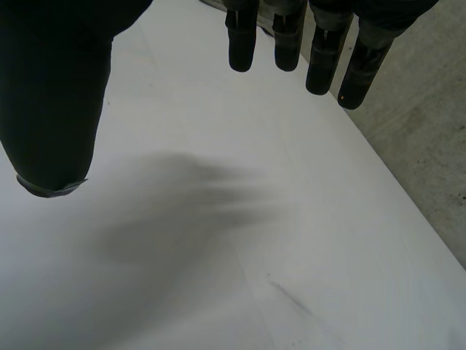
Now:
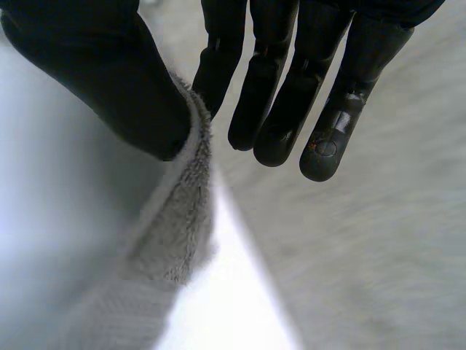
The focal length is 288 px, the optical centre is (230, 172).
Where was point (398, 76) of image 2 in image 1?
out of view
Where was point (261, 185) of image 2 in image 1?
[429, 128]
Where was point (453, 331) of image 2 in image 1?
out of view
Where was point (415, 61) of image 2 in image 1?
out of view
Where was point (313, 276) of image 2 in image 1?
out of view
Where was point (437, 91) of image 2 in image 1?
out of view
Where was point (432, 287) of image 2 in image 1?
out of view
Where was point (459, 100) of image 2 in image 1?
out of view
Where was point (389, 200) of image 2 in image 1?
out of view
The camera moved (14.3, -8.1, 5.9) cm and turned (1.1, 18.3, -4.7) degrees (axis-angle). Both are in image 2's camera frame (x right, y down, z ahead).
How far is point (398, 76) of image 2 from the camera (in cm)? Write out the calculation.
Same point in image 1: out of view, so can't triangulate
Estimated depth: about 52.0 cm
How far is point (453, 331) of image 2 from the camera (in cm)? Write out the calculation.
Same point in image 1: out of view, so can't triangulate
Estimated depth: about 45.7 cm
